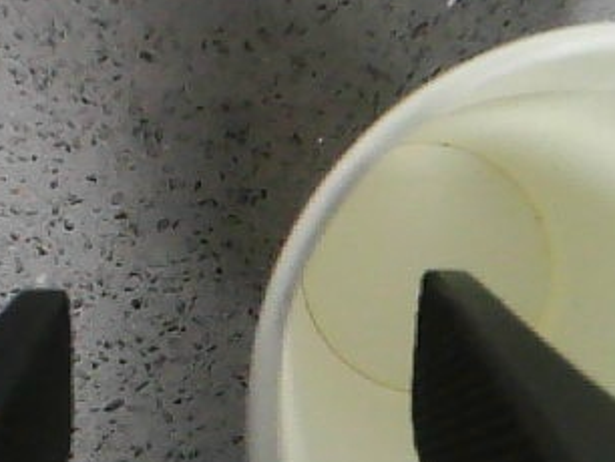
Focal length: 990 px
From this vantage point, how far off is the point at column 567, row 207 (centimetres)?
Approx. 20.7 centimetres
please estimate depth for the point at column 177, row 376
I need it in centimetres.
Approx. 23.9 centimetres
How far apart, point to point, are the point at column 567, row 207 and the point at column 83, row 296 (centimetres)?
Approx. 11.1 centimetres
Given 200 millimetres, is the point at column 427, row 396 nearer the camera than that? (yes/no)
Yes
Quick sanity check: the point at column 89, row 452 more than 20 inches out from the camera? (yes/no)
No
